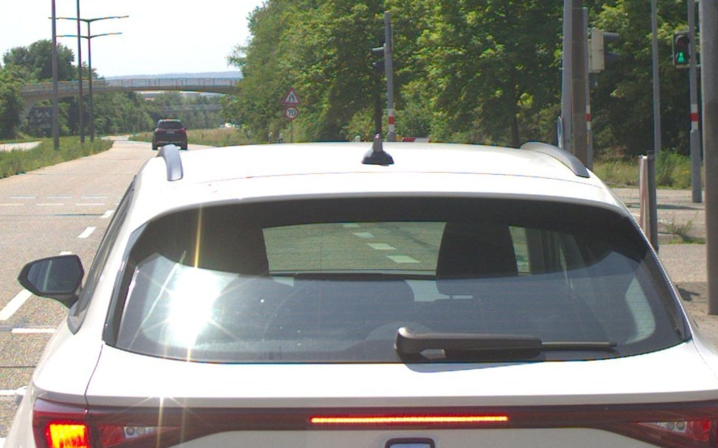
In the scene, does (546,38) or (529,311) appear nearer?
(529,311)

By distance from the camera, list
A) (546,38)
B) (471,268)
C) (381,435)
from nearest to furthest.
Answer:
1. (381,435)
2. (471,268)
3. (546,38)

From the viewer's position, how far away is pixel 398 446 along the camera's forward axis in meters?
4.35

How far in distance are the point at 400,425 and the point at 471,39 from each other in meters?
60.0

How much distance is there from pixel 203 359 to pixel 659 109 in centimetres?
5719

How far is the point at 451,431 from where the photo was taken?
427 centimetres

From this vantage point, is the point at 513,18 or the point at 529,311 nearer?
the point at 529,311

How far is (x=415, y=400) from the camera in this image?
4322 mm

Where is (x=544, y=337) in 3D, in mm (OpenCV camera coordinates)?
(362, 221, 4446)

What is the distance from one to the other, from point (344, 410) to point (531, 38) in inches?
2355

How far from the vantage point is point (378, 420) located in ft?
14.0

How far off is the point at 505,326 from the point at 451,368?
0.39m

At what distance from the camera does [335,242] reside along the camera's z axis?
15.5 ft

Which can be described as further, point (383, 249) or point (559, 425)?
point (383, 249)

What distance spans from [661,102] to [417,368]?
56.2 m

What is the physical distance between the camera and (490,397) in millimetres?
4332

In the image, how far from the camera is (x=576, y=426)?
430 cm

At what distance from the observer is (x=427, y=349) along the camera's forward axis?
4.44 metres

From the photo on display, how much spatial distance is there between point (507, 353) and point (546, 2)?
6187 cm

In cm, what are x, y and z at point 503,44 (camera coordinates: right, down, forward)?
(405, -498, 6317)

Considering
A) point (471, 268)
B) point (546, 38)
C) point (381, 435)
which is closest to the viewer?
point (381, 435)

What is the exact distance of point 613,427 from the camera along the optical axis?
4.32 meters

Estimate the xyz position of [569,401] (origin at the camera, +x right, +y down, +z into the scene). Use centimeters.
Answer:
(40, 34, 436)
